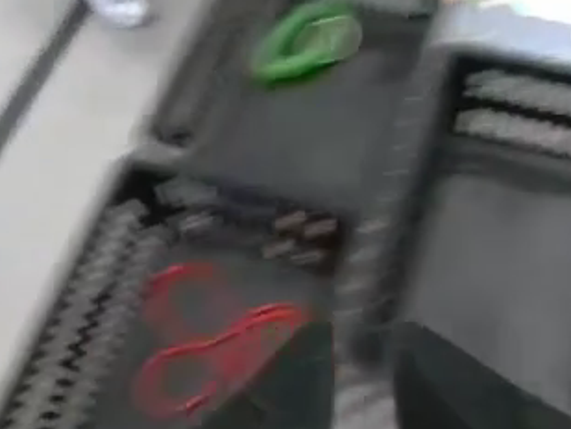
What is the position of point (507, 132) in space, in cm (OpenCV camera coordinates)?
(11.0, -4.0, 29.4)

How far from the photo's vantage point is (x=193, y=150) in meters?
0.300

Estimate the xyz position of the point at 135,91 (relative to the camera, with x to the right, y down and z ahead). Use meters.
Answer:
(-0.387, -0.318, 1.591)

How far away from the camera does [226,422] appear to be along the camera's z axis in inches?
2.64

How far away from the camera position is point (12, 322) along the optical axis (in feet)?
4.383

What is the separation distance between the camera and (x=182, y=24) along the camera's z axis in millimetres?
1676

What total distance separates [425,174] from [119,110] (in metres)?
1.406

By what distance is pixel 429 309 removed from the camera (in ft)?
0.889

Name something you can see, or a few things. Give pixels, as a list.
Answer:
- red band [209, 348]

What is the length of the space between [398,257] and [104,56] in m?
1.564

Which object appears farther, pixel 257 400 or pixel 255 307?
pixel 255 307

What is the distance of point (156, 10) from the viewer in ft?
5.628

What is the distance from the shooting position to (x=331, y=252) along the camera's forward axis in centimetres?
26.8

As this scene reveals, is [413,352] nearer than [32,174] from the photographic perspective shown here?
Yes

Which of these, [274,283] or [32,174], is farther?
[32,174]

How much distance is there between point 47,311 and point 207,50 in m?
0.144

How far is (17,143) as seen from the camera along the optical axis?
1.571 metres

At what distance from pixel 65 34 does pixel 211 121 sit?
158.7 centimetres
